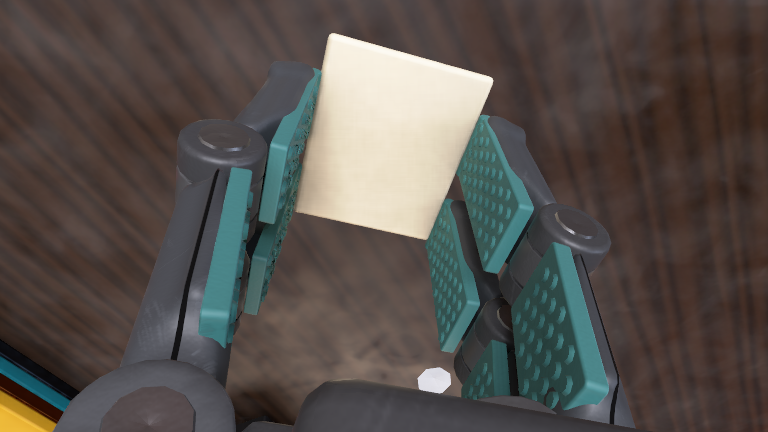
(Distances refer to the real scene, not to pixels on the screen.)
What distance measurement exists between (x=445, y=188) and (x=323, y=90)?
1.88 inches

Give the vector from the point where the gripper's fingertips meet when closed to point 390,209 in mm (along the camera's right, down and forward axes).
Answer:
(4, 3, 20)

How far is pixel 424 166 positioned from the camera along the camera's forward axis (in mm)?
147

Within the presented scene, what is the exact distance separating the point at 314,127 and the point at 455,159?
0.140 feet

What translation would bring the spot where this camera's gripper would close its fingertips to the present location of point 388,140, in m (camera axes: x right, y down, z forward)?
(0.003, -0.017, 0.006)

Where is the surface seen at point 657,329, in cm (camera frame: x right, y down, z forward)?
(20.1, 8.3, 35.8)

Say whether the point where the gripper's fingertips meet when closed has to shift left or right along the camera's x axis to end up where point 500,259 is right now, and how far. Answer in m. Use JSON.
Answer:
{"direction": "right", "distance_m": 0.028}

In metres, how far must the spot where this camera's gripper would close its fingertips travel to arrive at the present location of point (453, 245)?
0.025

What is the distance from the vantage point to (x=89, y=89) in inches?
9.88

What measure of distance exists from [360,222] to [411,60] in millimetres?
55

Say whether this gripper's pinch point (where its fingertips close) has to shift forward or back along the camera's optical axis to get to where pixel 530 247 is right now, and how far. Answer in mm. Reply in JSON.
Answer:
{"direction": "back", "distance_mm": 34}

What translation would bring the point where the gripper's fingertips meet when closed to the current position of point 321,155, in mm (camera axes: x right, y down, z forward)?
(-17, -13, 9)

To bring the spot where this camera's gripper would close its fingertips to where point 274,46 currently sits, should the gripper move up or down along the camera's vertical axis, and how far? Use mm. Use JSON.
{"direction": "up", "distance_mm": 78}

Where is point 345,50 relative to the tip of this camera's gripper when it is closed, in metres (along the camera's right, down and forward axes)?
(-0.008, -0.038, -0.009)

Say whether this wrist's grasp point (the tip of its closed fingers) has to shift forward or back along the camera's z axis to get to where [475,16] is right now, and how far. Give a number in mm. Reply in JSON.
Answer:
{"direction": "forward", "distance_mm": 95}

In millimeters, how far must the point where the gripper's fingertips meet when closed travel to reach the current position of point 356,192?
18

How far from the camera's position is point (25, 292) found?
1.097 ft

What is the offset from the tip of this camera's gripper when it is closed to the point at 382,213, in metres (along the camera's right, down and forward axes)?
(0.001, 0.004, 0.021)

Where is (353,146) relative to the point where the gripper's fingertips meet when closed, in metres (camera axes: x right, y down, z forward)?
(-0.007, -0.015, 0.007)

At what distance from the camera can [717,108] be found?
0.847ft
